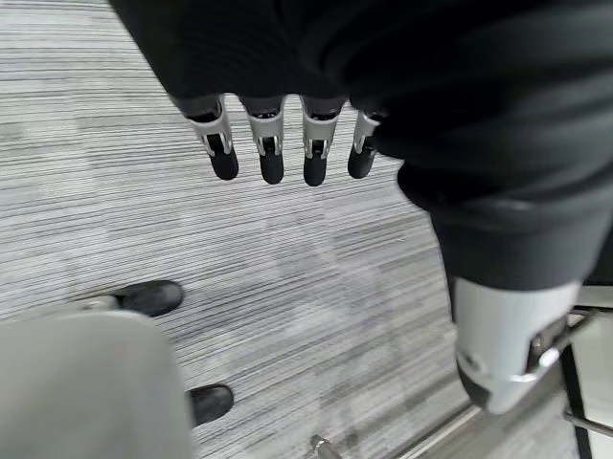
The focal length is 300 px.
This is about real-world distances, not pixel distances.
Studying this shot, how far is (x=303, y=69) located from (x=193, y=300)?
1.955 feet

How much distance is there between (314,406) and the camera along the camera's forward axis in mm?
682

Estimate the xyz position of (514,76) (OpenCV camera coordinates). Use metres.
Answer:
(0.026, -0.022, 0.039)

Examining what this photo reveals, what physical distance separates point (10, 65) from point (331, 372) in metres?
0.856

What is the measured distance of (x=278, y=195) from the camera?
689mm

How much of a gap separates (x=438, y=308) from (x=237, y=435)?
0.624 metres

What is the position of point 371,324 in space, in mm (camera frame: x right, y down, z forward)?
(151, 200, 772)

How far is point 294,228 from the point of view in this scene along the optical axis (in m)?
0.700

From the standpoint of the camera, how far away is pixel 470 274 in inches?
2.41

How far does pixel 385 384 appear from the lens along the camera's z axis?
774mm

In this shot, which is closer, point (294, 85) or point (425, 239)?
point (294, 85)

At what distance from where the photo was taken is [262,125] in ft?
0.478

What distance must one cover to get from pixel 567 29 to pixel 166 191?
646 mm

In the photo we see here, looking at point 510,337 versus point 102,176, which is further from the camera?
point 102,176

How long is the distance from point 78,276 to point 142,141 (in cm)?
27.5

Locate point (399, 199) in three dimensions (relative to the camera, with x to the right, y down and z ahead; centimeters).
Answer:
(24.8, -13.7, 85.2)

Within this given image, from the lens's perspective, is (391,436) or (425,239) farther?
(425,239)

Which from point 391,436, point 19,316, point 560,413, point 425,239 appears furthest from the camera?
point 560,413

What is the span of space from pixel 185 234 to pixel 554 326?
616mm

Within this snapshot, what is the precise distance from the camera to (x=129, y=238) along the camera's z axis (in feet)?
1.833

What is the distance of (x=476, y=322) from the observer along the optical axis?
0.069 meters

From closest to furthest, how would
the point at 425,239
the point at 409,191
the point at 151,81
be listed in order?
the point at 409,191
the point at 151,81
the point at 425,239

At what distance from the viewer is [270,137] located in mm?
157
